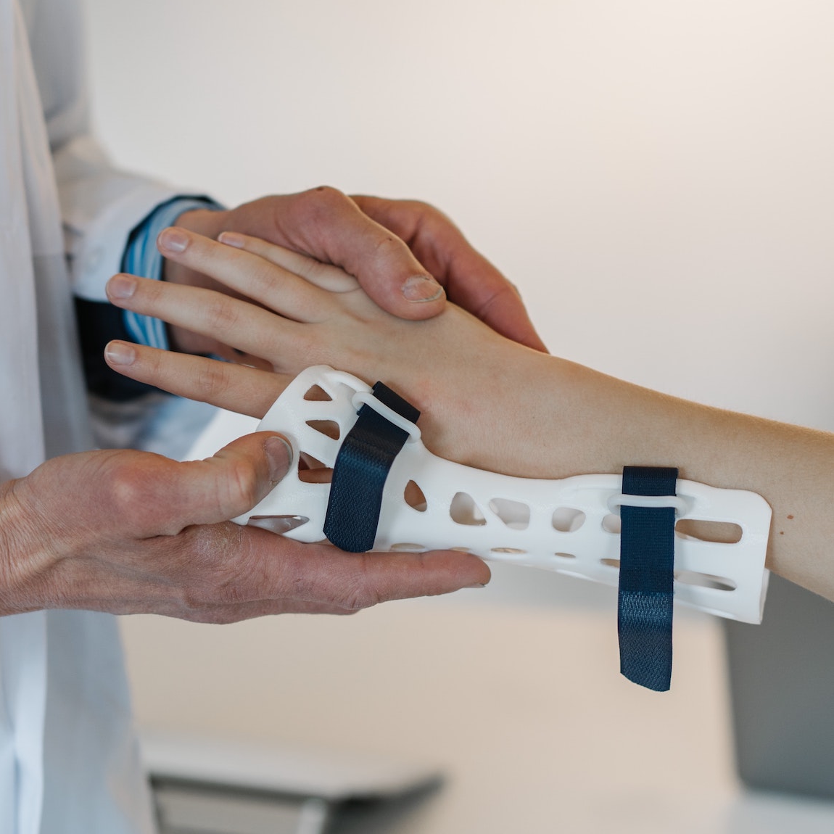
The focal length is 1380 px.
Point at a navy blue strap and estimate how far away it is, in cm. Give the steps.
Pixel: (646, 580)
Endpoints: (646, 686), (648, 466)
Apparent size = sqrt((648 - 646)^2 + (686 - 466)^2) = 220 px
Physical size ≈ 8.8 cm
Depth = focal length * physical size / apparent size = 1380 * 8.8 / 220 = 55.2 cm
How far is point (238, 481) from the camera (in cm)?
51.4
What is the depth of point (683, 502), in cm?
56.4
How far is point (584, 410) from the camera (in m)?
0.609
